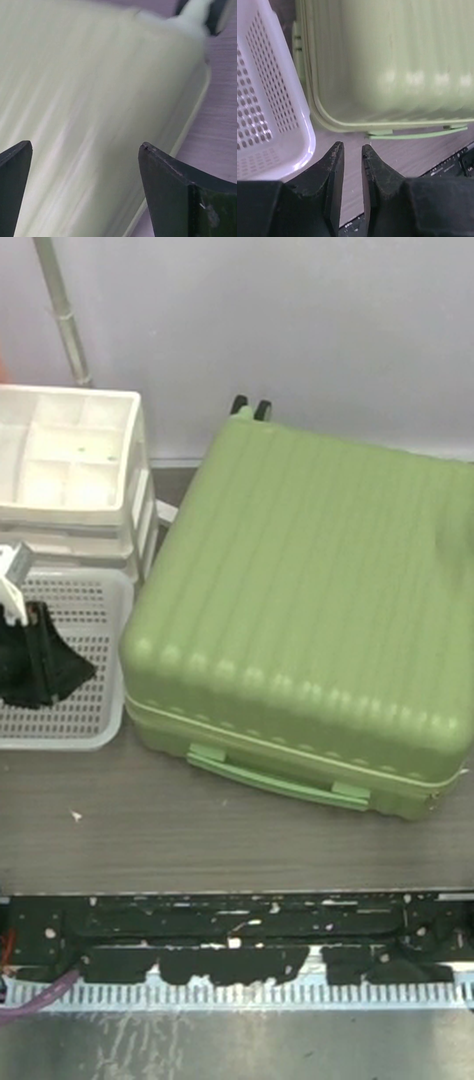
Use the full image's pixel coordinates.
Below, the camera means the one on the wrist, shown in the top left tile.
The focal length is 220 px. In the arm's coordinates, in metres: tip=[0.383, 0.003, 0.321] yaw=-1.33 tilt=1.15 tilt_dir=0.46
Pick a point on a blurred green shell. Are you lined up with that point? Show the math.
Blurred green shell: at (53, 95)
Where the gripper would land if lowered straight down: (113, 151)
Gap right in the image ≈ -0.068 m
Gap up in the image ≈ 0.063 m
Image right, in the arm's axes = (cos(yaw), sin(yaw)) = (cos(-1.33), sin(-1.33)) = (0.238, -0.971)
Image up, in the arm's axes = (-sin(yaw), cos(yaw)) = (0.971, 0.238)
Move = gap right × image right + gap up × image up = -0.068 × (0.238, -0.971) + 0.063 × (0.971, 0.238) = (0.045, 0.081) m
Target = tip + move = (0.383, 0.003) + (0.045, 0.081) = (0.428, 0.084) m
Length of the move = √(0.045² + 0.081²) = 0.093 m
Lined up (within 0.02 m)? 0.093 ≥ 0.02, so no
